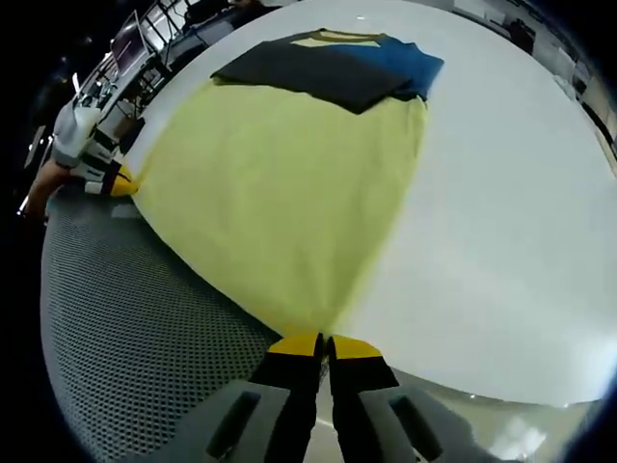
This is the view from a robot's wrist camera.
Q1. How far away from the viewer does the spot at pixel (472, 199) sit? Use a full sentence.
A1. From the lens, the spot at pixel (472, 199) is about 12.5 centimetres away.

Q2. Estimate how far from the lens the spot at pixel (391, 216) is. Use a full sentence.
A2. In camera coordinates, the spot at pixel (391, 216) has a depth of 13.5 centimetres.

Q3. What depth would a depth sensor at the camera report for the spot at pixel (332, 178)? Use a full sentence.
A3. The z-distance from the camera to the spot at pixel (332, 178) is 14.9 centimetres.

